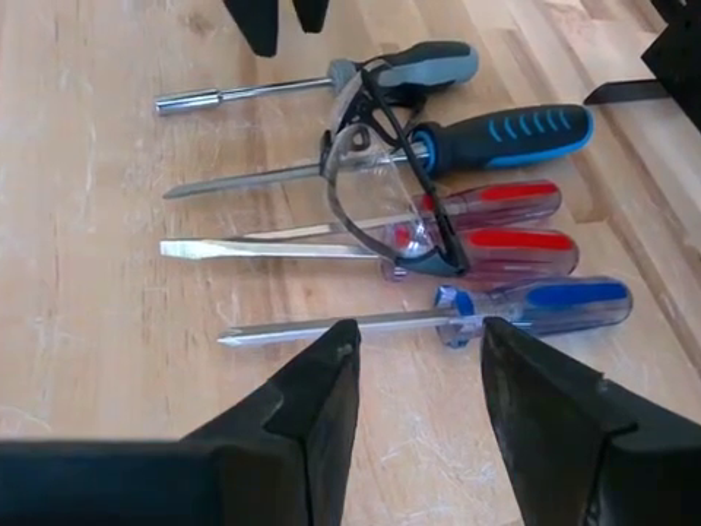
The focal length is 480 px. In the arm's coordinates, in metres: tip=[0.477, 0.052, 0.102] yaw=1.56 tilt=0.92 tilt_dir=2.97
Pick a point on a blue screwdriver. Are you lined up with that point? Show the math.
Blue screwdriver: pixel (554, 306)
Going straight down, the gripper lands at: (343, 434)
Gap right in the image ~ 0.095 m
Gap up in the image ~ 0.058 m
Image right, in the arm's axes = (cos(yaw), sin(yaw)) = (cos(1.56), sin(1.56)) = (0.011, 1.000)
Image up, in the arm's axes = (-sin(yaw), cos(yaw)) = (-1.000, 0.011)
Move = gap right * image right + gap up * image up = 0.095 * (0.011, 1.000) + 0.058 * (-1.000, 0.011) = (-0.057, 0.096) m
New position = tip + move = (0.477, 0.052) + (-0.057, 0.096) = (0.420, 0.148) m
Distance to move = sqrt((-0.057)**2 + 0.096**2) = 0.112 m
Lined up (within 0.02 m)? 0.112 >= 0.02, so no
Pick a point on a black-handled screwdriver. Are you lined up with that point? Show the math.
Black-handled screwdriver: pixel (517, 138)
Going straight down, the gripper lands at: (343, 434)
Gap right in the image ~ 0.092 m
Gap up in the image ~ 0.166 m
Image right, in the arm's axes = (cos(yaw), sin(yaw)) = (cos(1.56), sin(1.56)) = (0.011, 1.000)
Image up, in the arm's axes = (-sin(yaw), cos(yaw)) = (-1.000, 0.011)
Move = gap right * image right + gap up * image up = 0.092 * (0.011, 1.000) + 0.166 * (-1.000, 0.011) = (-0.165, 0.094) m
New position = tip + move = (0.477, 0.052) + (-0.165, 0.094) = (0.312, 0.146) m
Distance to move = sqrt((-0.165)**2 + 0.094**2) = 0.190 m
Lined up (within 0.02 m)? 0.190 >= 0.02, so no
